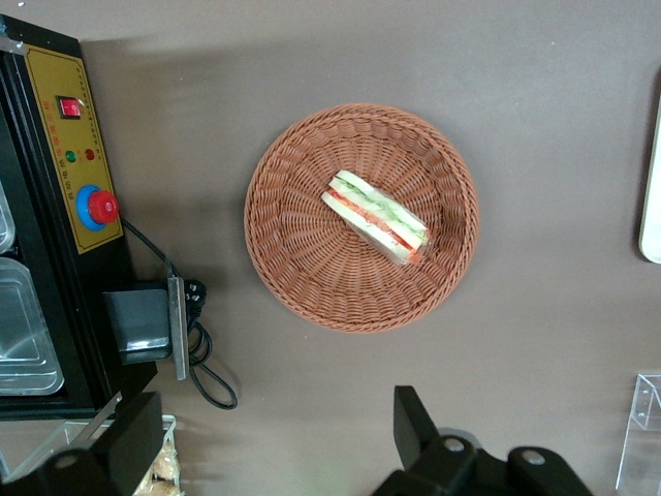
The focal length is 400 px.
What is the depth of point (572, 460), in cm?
64.7
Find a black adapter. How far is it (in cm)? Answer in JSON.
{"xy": [140, 320], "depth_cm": 53.9}
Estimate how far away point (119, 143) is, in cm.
54.4
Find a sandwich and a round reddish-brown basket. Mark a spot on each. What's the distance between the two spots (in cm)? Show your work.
Sandwich: pixel (377, 217), depth: about 45.7 cm
Round reddish-brown basket: pixel (300, 238), depth: about 55.2 cm
Difference in the image plane: about 9.8 cm
Depth difference = 55.2 - 45.7 = 9.5 cm
Straight-line distance = sqrt(difference in the image plane^2 + depth difference^2) = sqrt(9.8^2 + 9.5^2) = 13.6 cm
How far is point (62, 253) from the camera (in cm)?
44.9
